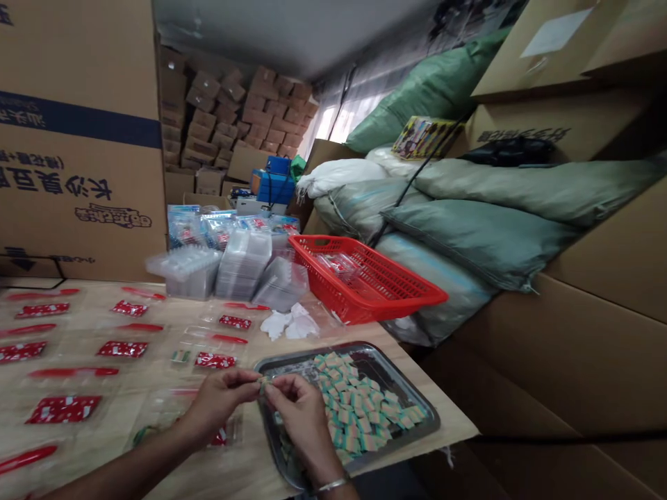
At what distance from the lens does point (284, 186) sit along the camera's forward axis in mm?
1685

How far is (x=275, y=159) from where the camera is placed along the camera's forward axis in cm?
167.4

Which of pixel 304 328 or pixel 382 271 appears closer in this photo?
pixel 304 328

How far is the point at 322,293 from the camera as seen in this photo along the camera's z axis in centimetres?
66.4

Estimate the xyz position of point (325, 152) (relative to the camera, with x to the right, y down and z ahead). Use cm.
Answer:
(-5.4, -77.1, 135.2)

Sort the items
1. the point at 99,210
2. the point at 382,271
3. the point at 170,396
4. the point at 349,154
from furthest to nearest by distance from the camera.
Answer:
the point at 349,154 → the point at 382,271 → the point at 99,210 → the point at 170,396

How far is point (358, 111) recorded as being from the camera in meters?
2.867

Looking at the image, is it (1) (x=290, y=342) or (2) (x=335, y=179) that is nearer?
(1) (x=290, y=342)

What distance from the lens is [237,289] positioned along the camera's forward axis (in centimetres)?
54.5

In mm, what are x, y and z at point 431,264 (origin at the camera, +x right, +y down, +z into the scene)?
(306, 66, 836)

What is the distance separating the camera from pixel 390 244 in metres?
0.935

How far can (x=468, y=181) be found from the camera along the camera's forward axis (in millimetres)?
875

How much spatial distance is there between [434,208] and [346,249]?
0.343m

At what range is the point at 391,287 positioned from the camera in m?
0.827

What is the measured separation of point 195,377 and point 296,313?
0.938ft

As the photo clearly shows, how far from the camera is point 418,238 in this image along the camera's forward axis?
893 mm

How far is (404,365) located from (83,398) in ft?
2.031

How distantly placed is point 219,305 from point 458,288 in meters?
0.683

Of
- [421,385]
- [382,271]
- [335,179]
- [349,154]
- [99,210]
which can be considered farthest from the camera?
[349,154]

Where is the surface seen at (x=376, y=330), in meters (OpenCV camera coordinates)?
(0.109, 0.292, 0.650)

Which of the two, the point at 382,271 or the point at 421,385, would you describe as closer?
the point at 421,385

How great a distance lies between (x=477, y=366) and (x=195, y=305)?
0.922m

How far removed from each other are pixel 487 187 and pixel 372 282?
1.717 feet
